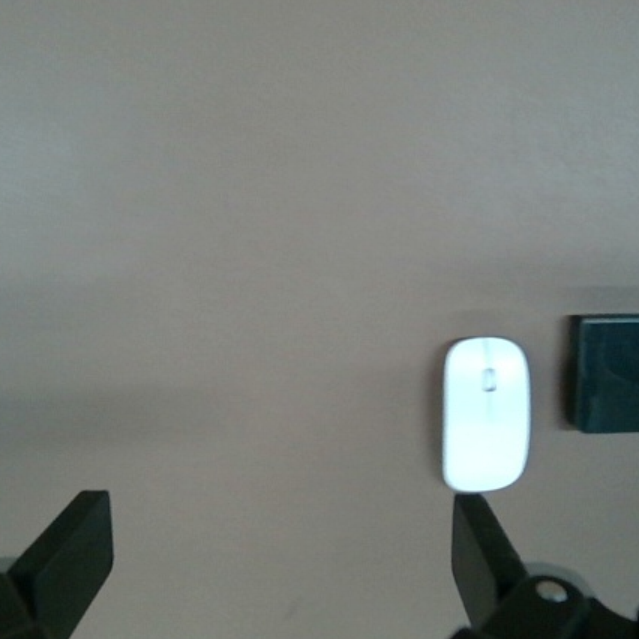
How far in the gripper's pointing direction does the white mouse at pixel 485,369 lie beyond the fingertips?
22 centimeters
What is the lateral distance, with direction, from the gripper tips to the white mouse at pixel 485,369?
Right by 12 centimeters
